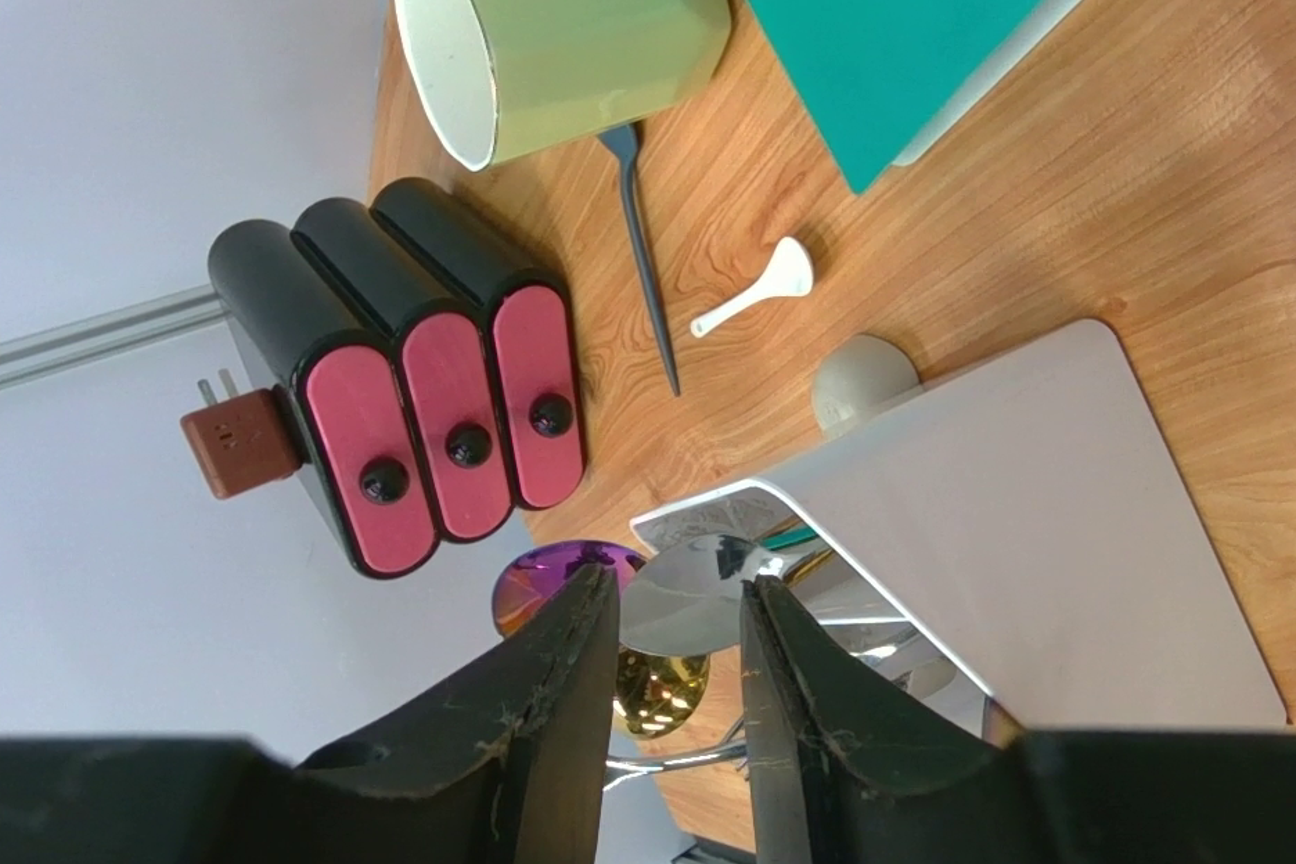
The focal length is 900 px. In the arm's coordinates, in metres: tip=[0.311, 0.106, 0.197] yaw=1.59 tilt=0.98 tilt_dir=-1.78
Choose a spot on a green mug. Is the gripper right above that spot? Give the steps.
Green mug: pixel (550, 58)
Spot straight below the gripper: (1264, 274)
Gap right in the image ≈ -0.206 m
Gap up in the image ≈ 0.025 m
Image right, in the arm's axes = (cos(yaw), sin(yaw)) = (cos(1.59), sin(1.59)) = (-0.019, 1.000)
Image up, in the arm's axes = (-sin(yaw), cos(yaw)) = (-1.000, -0.019)
Move = gap right × image right + gap up × image up = -0.206 × (-0.019, 1.000) + 0.025 × (-1.000, -0.019) = (-0.021, -0.206) m
Target = tip + move = (0.311, 0.106) + (-0.021, -0.206) = (0.290, -0.100) m
Length of the move = √((-0.021)² + (-0.206)²) = 0.207 m
Lined up (within 0.02 m)? 0.207 ≥ 0.02, so no
